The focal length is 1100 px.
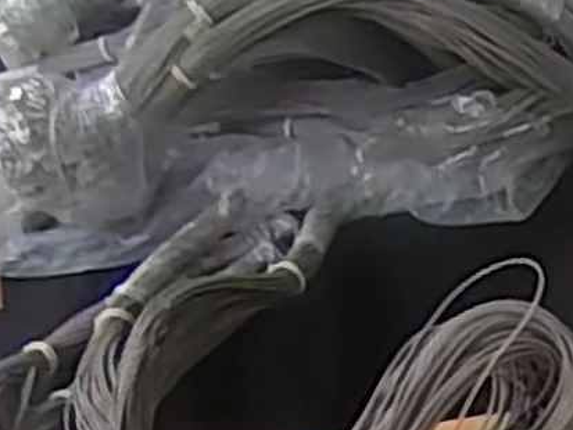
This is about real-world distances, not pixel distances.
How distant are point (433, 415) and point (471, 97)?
0.32m

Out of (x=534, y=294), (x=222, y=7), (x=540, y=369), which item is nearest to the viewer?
(x=534, y=294)

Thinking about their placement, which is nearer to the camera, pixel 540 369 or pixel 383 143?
pixel 540 369

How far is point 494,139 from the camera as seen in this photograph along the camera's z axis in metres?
0.72

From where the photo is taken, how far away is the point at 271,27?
2.242 ft

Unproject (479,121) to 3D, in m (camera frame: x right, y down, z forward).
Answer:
(0.128, -0.062, 0.719)

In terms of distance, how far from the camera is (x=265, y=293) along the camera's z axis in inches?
24.61

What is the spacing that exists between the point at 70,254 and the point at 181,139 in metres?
0.11

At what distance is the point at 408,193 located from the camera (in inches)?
29.60

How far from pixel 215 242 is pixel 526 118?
0.721 feet

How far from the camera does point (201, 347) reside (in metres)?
0.60

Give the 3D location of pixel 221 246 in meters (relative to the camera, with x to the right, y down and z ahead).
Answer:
(-0.041, 0.020, 0.714)

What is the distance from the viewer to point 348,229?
756 mm

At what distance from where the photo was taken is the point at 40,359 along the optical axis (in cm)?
65.7

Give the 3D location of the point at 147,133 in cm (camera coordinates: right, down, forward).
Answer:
(-8.9, -5.3, 72.3)

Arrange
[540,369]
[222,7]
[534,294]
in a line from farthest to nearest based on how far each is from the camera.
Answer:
[222,7]
[540,369]
[534,294]

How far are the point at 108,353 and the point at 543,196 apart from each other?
0.32 meters

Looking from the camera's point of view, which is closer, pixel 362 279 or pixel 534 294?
pixel 534 294

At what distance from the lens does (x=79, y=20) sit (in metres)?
0.86

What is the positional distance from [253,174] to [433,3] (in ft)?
0.55

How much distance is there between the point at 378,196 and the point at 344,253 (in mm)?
46

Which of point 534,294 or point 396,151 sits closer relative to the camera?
point 534,294

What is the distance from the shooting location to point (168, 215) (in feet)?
2.46
